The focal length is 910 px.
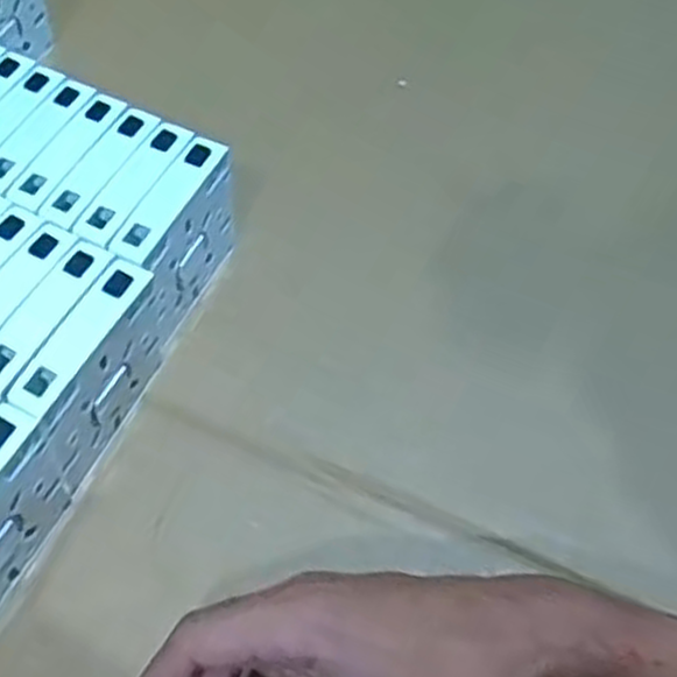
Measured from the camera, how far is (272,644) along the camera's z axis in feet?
1.110

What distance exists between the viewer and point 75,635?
0.409 m

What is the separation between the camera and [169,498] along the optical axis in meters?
0.443

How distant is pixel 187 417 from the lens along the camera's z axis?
47.0 cm

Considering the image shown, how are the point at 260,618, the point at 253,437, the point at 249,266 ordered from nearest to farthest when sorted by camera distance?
the point at 260,618, the point at 253,437, the point at 249,266

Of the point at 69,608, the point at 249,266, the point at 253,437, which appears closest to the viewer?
the point at 69,608

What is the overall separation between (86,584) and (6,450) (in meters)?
0.087

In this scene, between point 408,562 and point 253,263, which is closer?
point 408,562

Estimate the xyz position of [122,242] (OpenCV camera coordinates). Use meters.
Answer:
(-0.102, -0.045, 0.422)

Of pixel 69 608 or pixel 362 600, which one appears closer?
pixel 362 600

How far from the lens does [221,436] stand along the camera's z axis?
0.465 m

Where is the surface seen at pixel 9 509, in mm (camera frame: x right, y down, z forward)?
(-140, 73, 385)

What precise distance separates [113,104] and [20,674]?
27.8 cm

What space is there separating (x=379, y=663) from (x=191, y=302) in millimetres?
234

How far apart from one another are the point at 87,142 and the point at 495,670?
0.306 meters

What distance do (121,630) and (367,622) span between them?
0.430 feet

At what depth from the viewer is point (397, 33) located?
791 millimetres

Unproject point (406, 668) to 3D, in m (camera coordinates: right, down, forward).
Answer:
(0.022, 0.112, 0.331)

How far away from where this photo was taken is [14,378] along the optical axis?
1.248 ft

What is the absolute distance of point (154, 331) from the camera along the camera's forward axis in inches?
17.77

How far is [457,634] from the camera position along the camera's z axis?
0.337 meters

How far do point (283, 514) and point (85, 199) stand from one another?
181 mm

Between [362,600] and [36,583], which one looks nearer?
[362,600]
